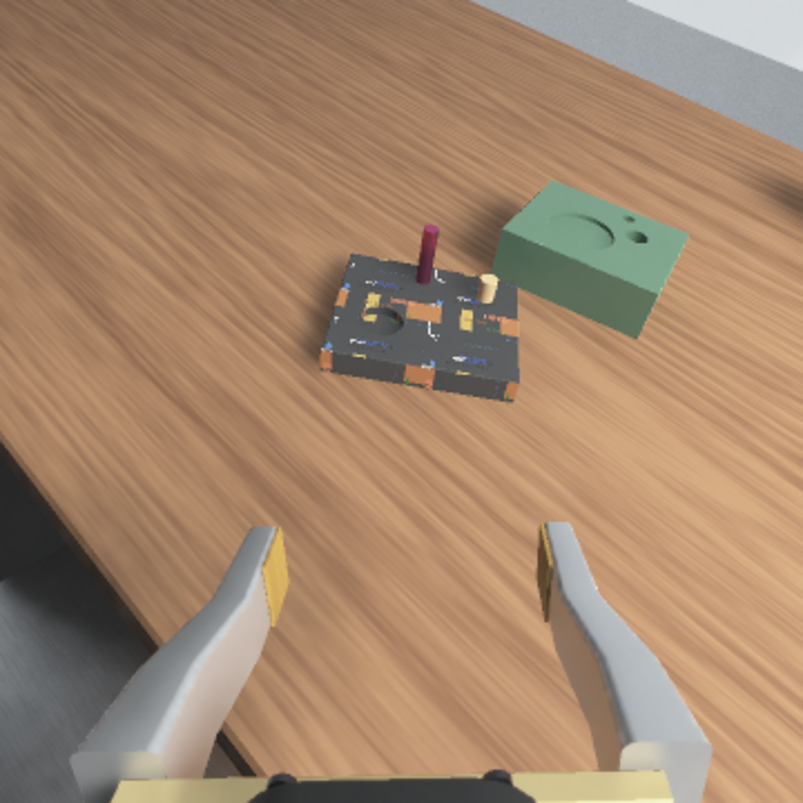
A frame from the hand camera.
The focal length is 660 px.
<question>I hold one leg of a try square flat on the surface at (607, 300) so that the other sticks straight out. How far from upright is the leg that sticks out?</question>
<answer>Roughly 90 deg</answer>
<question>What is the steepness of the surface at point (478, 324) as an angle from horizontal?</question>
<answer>Roughly 0 deg</answer>
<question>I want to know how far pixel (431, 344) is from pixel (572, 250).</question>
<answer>Roughly 4 inches</answer>
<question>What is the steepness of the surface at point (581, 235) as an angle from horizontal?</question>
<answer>Roughly 2 deg</answer>
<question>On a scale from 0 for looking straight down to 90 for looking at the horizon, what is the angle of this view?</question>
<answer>Roughly 45 deg</answer>
